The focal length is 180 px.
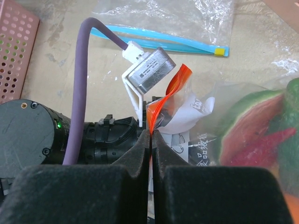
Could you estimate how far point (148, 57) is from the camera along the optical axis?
0.167 m

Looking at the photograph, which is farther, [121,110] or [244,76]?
[121,110]

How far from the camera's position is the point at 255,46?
270 mm

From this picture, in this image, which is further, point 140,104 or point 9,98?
point 9,98

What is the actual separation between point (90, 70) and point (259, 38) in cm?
31.1

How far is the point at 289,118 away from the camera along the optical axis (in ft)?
0.747

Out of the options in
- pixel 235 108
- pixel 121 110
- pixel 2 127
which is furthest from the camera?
pixel 121 110

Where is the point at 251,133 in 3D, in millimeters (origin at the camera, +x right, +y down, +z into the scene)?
(133, 26, 246)

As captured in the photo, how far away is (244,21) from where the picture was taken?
0.277 metres

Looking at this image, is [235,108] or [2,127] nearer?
[2,127]

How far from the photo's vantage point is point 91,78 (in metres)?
0.381

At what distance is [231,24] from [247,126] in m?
0.161

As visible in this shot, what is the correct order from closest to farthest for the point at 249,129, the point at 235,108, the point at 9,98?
1. the point at 249,129
2. the point at 235,108
3. the point at 9,98

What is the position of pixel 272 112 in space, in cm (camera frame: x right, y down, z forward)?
(15.7, -0.3, 23.8)

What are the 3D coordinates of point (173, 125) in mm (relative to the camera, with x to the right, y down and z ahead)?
(19, 10, 170)

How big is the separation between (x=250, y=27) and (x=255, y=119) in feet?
0.463

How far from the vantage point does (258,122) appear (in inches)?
9.58

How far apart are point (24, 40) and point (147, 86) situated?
1.378 ft

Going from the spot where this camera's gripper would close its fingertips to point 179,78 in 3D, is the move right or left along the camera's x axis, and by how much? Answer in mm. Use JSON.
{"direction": "right", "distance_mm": 26}

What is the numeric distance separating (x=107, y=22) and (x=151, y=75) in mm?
271

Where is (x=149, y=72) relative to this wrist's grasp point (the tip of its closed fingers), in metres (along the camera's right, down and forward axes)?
(-0.001, -0.054, 0.018)

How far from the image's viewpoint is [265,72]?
26.3cm

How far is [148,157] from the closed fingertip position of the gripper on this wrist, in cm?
6.0

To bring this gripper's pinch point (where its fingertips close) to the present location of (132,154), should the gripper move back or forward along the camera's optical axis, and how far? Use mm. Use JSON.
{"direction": "back", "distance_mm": 55}

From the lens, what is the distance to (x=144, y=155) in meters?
0.092

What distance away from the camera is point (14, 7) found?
0.390 m

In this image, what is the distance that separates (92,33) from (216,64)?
0.236 meters
